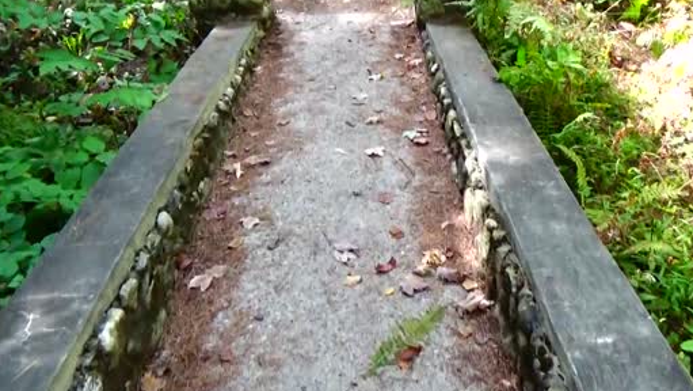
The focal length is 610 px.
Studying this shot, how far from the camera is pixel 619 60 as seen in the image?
240 inches

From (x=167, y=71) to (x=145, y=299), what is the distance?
11.9 ft

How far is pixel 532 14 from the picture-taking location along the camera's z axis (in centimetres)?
577

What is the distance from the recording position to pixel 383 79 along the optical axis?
6.80 metres

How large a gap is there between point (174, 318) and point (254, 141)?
7.56 ft

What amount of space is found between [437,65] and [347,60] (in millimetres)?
1548

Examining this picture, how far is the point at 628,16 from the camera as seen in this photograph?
7.01 metres

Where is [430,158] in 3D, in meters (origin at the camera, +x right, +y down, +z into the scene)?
(0.73, -0.32, 5.26)

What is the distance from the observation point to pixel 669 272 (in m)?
3.42

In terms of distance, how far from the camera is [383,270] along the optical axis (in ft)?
13.2

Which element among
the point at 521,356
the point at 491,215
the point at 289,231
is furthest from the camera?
the point at 289,231

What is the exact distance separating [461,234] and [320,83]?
3131 millimetres

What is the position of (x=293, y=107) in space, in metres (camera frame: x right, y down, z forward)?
(-0.53, -0.89, 6.29)

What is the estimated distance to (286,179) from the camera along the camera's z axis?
5.08m

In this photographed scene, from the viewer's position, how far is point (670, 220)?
3.74 m

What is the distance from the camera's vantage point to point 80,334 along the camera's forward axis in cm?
268

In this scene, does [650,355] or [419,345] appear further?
[419,345]

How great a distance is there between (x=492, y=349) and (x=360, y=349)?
0.74 metres

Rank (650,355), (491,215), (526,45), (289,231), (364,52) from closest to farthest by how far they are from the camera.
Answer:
(650,355), (491,215), (289,231), (526,45), (364,52)

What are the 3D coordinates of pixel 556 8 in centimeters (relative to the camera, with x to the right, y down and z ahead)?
(235, -208, 676)

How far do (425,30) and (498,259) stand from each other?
4.42m

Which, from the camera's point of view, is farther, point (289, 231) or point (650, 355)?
point (289, 231)

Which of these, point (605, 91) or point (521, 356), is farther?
point (605, 91)
